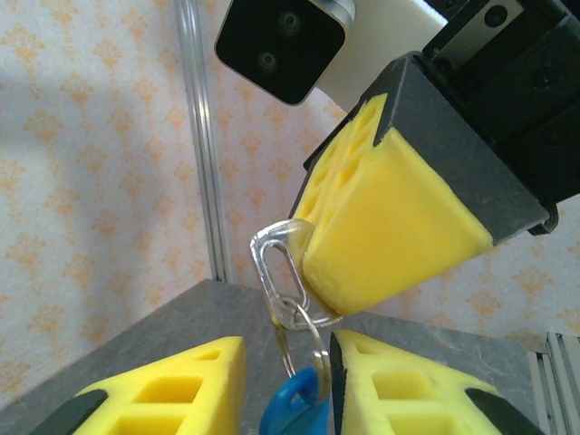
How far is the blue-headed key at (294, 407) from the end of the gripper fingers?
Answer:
Roughly 0.015 m.
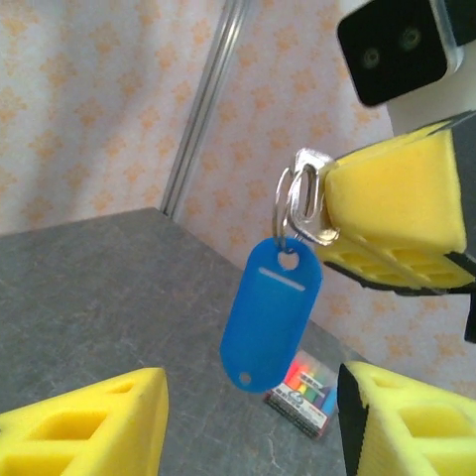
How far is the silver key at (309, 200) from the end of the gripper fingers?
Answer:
Roughly 0.048 m.
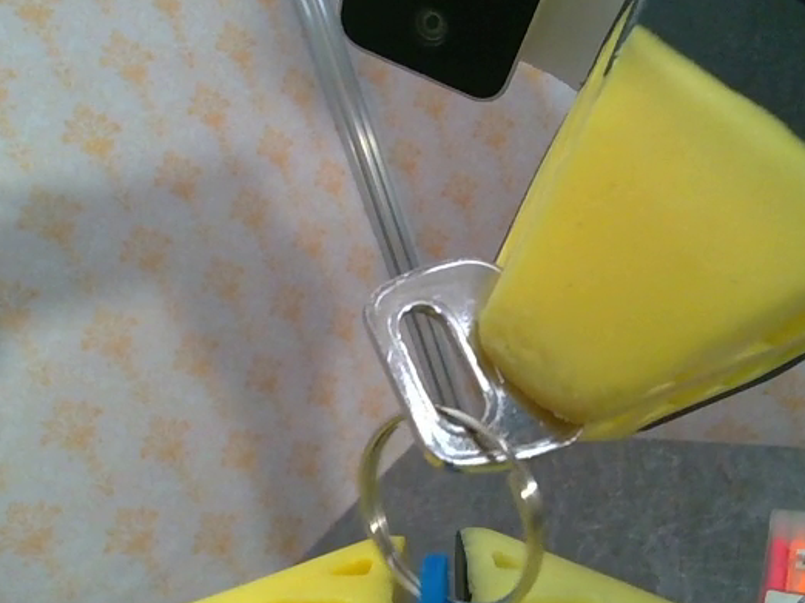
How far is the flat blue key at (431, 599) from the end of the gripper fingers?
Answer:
Roughly 0.025 m.
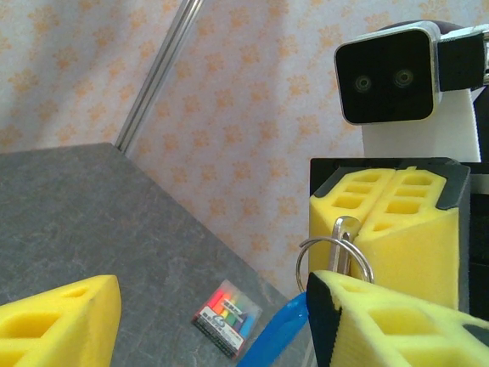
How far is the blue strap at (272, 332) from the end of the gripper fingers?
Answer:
Roughly 0.023 m.
